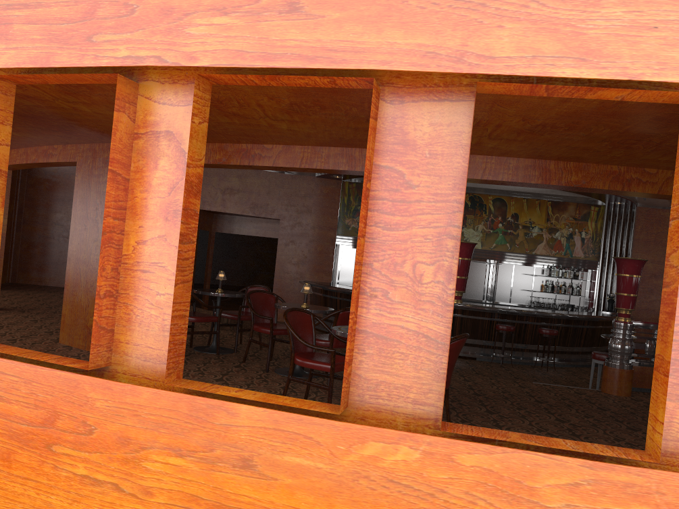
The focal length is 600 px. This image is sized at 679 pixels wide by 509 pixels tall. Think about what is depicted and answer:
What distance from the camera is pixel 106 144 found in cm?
646

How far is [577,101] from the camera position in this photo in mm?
3251

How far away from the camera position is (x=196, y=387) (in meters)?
2.75

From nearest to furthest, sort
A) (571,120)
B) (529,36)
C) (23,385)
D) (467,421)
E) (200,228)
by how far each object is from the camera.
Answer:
(529,36), (23,385), (571,120), (467,421), (200,228)

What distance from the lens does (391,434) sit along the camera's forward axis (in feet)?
7.99

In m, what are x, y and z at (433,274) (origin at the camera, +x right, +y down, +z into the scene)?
(0.41, 0.09, 2.63)

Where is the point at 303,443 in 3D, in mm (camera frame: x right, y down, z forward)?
(-154, 798, 2511)

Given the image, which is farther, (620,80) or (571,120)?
(571,120)

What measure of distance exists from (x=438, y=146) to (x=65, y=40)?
74.3 inches

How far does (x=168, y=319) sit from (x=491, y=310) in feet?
30.6

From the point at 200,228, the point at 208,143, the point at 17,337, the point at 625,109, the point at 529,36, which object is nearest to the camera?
the point at 529,36

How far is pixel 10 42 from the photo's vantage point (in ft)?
10.0

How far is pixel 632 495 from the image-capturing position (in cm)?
227

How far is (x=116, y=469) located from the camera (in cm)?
274

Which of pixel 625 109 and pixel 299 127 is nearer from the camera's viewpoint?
pixel 625 109

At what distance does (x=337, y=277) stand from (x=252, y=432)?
12.3 m

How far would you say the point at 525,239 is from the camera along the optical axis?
1432 cm

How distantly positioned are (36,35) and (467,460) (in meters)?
2.85

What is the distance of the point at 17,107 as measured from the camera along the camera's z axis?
5.00 metres

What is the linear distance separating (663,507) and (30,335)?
676 centimetres

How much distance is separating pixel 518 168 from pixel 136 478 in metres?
3.72

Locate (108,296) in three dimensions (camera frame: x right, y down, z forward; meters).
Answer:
(-1.15, 0.21, 2.97)

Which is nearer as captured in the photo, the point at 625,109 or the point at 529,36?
the point at 529,36
